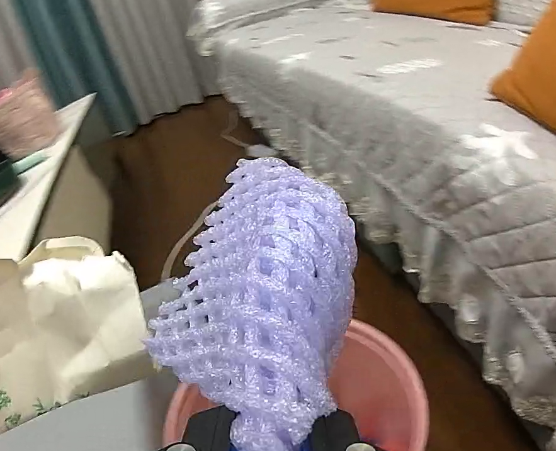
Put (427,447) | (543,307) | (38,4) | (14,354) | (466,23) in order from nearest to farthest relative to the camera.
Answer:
(14,354) < (543,307) < (427,447) < (466,23) < (38,4)

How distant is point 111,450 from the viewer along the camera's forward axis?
28.4 cm

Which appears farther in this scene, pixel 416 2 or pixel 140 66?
pixel 140 66

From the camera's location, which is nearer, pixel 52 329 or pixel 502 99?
pixel 52 329

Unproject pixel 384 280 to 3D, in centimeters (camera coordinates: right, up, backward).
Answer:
(22.3, -11.0, -78.2)

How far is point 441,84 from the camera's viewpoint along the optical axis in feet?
1.634

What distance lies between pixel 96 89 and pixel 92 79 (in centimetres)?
5.9

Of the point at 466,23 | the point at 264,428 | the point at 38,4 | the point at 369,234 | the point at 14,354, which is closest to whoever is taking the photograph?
the point at 264,428

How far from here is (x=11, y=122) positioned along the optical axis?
74.8cm

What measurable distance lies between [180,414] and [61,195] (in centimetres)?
48.6

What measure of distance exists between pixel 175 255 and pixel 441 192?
75.9 centimetres

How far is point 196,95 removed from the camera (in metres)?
2.132

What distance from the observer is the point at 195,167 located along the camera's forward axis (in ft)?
4.700

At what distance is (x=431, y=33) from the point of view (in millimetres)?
802

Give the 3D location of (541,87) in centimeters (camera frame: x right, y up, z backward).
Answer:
(28.9, 16.7, -33.8)

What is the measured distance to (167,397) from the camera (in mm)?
368

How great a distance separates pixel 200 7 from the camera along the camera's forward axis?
1473 mm

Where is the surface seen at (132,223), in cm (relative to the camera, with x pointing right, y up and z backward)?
(-47.9, 1.7, -122.0)

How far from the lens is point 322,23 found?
1148 millimetres

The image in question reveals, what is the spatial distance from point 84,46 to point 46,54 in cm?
21.3

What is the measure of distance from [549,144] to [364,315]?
494 millimetres

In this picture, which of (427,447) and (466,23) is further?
(466,23)

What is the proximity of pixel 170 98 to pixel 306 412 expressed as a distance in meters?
2.243
